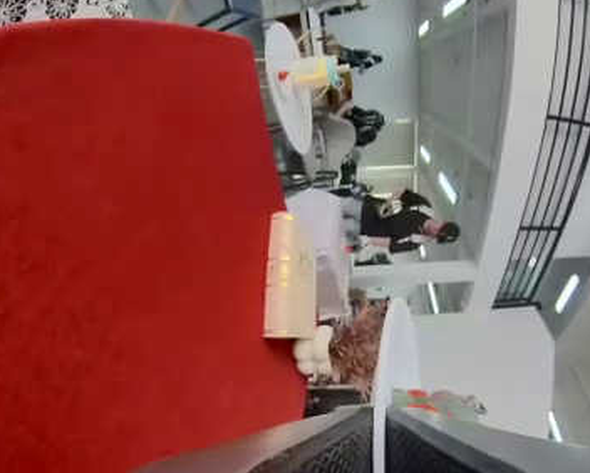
depth reading for the point at (528, 131): 1.88 m.
depth reading for the point at (542, 218): 2.36 m.
line length the point at (191, 381) to the point at (299, 472): 0.23 m.
